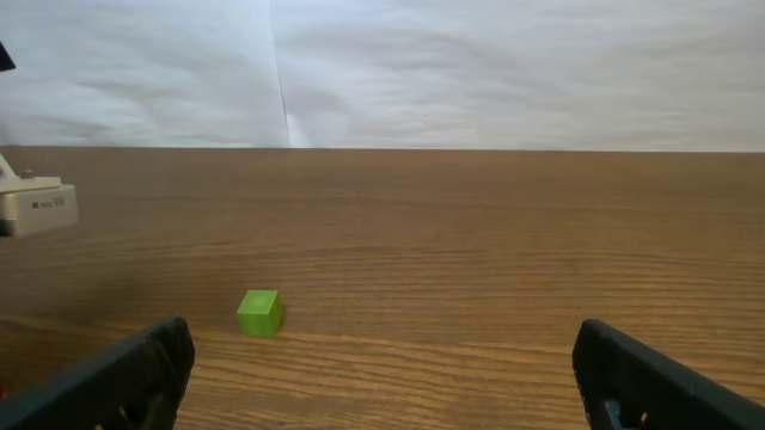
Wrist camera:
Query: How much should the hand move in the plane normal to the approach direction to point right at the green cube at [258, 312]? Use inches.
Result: 3.9 left, then 5.4 down
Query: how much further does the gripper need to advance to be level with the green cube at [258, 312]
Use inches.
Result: 6.4
